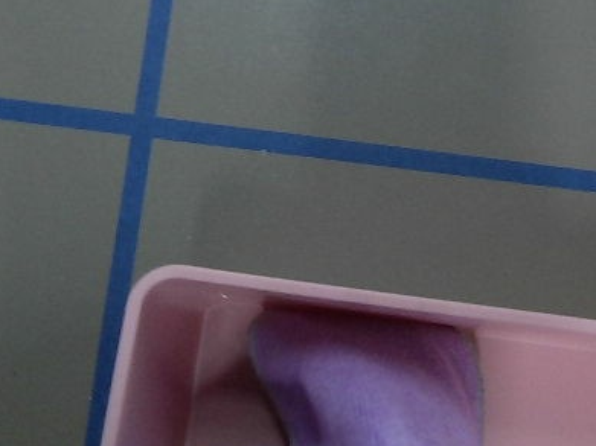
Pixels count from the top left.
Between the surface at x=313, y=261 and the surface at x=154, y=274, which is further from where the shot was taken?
surface at x=313, y=261
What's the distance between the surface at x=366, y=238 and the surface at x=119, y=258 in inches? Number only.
4.5
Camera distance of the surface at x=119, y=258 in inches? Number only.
12.9
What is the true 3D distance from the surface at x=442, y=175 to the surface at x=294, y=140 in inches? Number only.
2.8
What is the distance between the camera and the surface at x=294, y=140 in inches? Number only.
13.0
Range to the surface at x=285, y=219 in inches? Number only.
12.9
